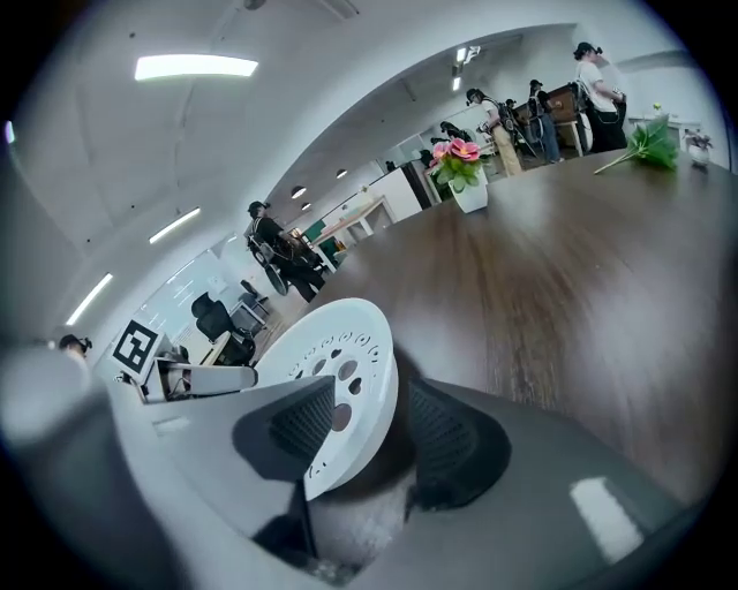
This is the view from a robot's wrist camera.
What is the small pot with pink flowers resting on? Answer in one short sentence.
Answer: The flower pot is on the dark brown wooden table.
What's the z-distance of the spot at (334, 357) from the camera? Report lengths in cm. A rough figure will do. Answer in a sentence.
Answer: The distance from the camera to the spot at (334, 357) is 20 cm.
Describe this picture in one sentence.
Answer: A fisheye view shows a gripper at a white, round, perforated object by a brown wooden table with plants on it, while several people wearing headgear stand around a large white room.
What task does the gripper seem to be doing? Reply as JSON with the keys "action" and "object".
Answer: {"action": "gripping or picking up", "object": "white round item with holes"}
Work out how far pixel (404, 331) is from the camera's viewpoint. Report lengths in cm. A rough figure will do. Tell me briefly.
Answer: Pixel (404, 331) is at a depth of 19 cm.
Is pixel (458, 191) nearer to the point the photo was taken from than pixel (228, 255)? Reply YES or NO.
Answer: YES
